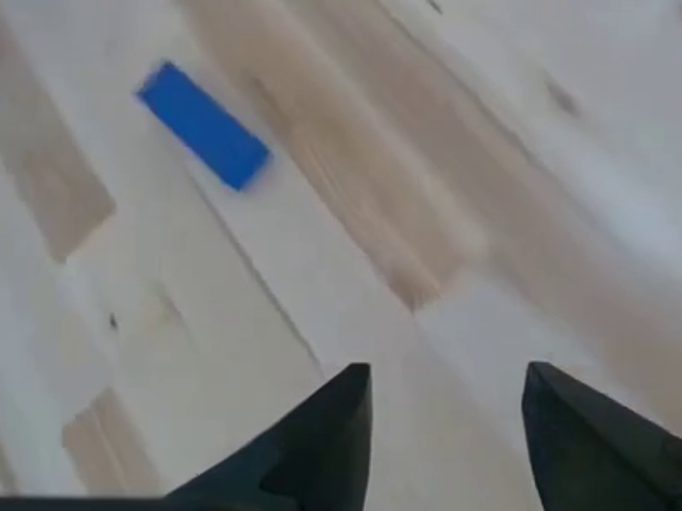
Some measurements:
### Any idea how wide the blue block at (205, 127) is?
Something like 28 mm.

